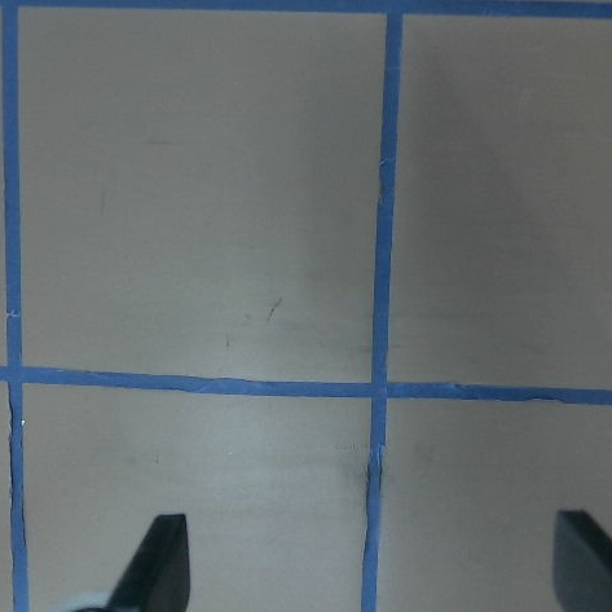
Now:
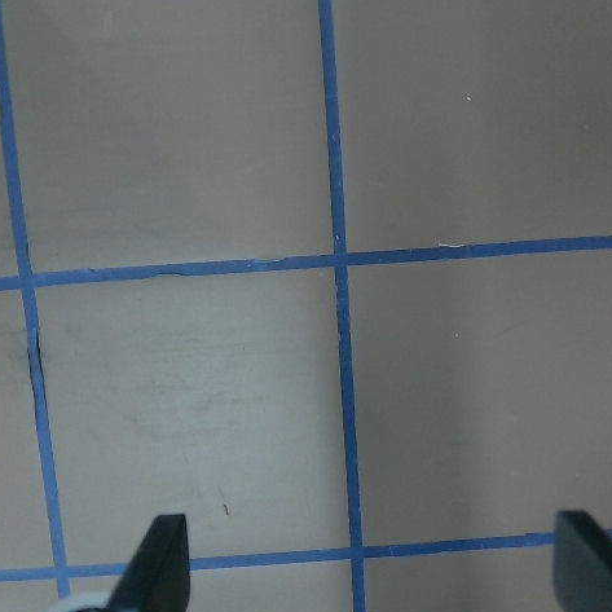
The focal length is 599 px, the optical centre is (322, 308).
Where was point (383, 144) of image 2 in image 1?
out of view
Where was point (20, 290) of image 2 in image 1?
[370, 399]
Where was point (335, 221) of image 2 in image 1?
out of view
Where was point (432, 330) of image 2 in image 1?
out of view
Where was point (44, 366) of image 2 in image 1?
[383, 488]
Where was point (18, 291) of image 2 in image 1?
[368, 400]
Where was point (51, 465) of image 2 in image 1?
[371, 599]
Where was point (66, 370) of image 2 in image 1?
[408, 495]
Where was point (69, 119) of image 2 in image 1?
[459, 210]
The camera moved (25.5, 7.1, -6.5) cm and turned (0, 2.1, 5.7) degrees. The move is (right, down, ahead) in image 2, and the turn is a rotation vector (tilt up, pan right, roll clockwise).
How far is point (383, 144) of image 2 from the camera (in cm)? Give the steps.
Match in image 1: out of view, so can't triangulate
Depth by eye ≈ 45.0 cm
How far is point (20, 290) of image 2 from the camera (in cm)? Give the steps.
Match in image 1: (370, 399)
Lens distortion: small
With the camera's turn undone = (370, 399) rotated by (0, -2.1, -5.7) degrees = (357, 395)
Disparity in x = 357 − 20 = 337 px
Pixels from centre = 357 − 322 = 35 px
Depth = (focal length × move right − pixels from centre × move ahead) / disparity = (599 × 25.5 − 35 × (-6.5)) / 337 = (15274.5 − (-227.5)) / 337 = 15502 / 337 = 46.0 cm
